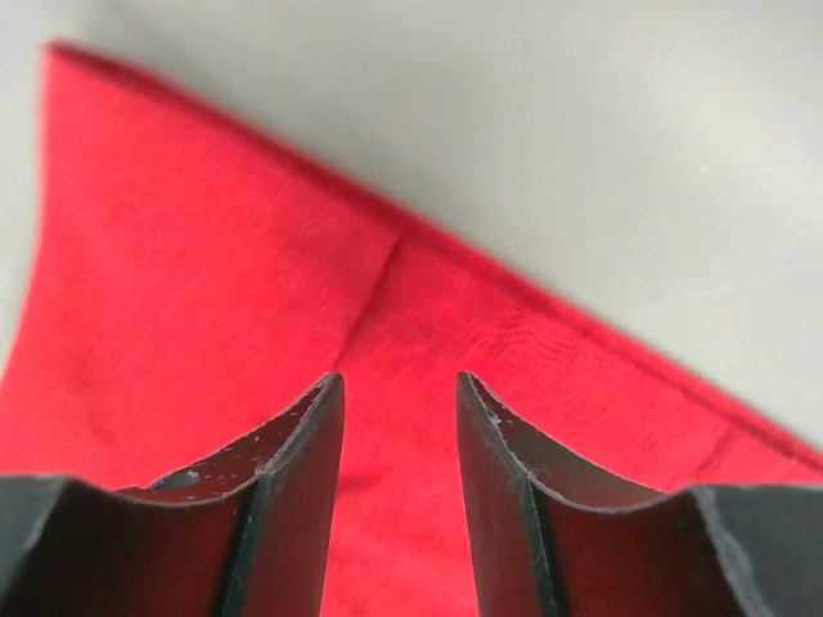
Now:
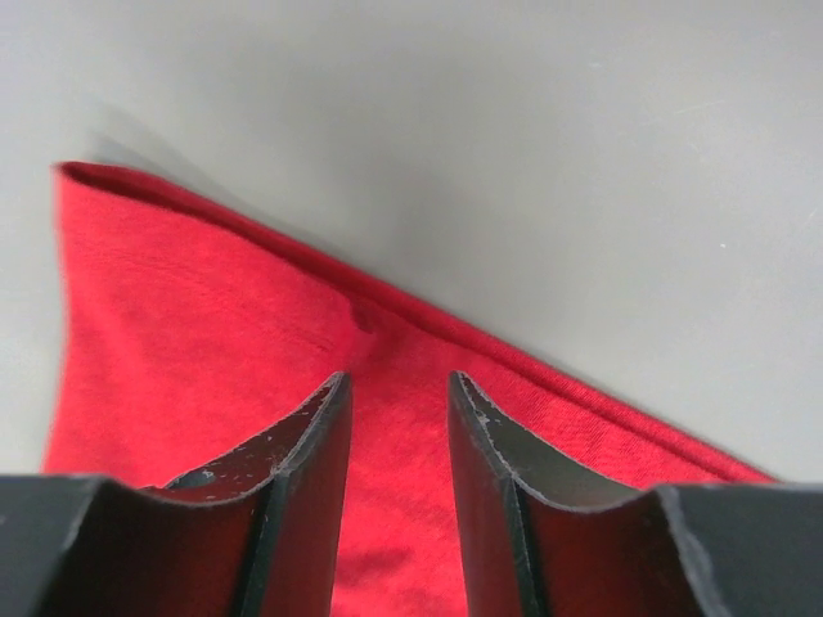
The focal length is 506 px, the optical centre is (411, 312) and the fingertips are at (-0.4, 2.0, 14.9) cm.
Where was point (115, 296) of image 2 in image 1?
[97, 197]
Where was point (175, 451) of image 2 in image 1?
[154, 363]
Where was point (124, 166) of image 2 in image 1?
[117, 55]
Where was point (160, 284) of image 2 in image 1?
[148, 186]
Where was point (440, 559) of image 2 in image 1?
[417, 480]
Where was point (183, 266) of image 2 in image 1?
[175, 168]
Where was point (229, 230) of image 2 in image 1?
[227, 131]
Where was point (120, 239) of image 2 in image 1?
[108, 132]
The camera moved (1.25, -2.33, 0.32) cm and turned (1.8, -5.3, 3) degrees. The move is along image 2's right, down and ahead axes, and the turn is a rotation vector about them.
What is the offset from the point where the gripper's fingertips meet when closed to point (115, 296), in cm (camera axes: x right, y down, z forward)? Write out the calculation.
Match in image 1: (97, 197)
Lens distortion: small
Corrected for the turn = (97, 197) rotated by (-1.8, 5.3, -3) degrees = (155, 233)
Parallax in y = 233 - 296 = -63 px
Pixels from centre = 233 - 312 = -79 px
Depth = (focal length * move down - pixels from centre * move ahead) / parallax = (506 * (-2.33) - (-79) * 0.32) / (-63) = (-1178.98 - (-25.28)) / (-63) = -1153.7 / (-63) = 18.3 cm
Right of the camera: about -10.9 cm
Down from the camera: about -0.6 cm
Offset = (right, down, depth) - fingertips = (-10.9, -0.6, 18.3) - (-0.4, 2.0, 14.9) = (-10.5, -2.6, 3.4) cm
Between the fingers? no
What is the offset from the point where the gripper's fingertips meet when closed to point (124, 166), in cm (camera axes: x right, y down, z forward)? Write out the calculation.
Match in image 1: (117, 55)
Lens distortion: small
Corrected for the turn = (117, 55) rotated by (-1.8, 5.3, -3) degrees = (169, 100)
Parallax in y = 100 - 166 = -66 px
Pixels from centre = 100 - 312 = -212 px
Depth = (focal length * move down - pixels from centre * move ahead) / parallax = (506 * (-2.33) - (-212) * 0.32) / (-66) = (-1178.98 - (-67.84)) / (-66) = -1111.14 / (-66) = 16.8 cm
Right of the camera: about -9.7 cm
Down from the camera: about -4.9 cm
Offset = (right, down, depth) - fingertips = (-9.7, -4.9, 16.8) - (-0.4, 2.0, 14.9) = (-9.3, -6.9, 1.9) cm
Between the fingers? no
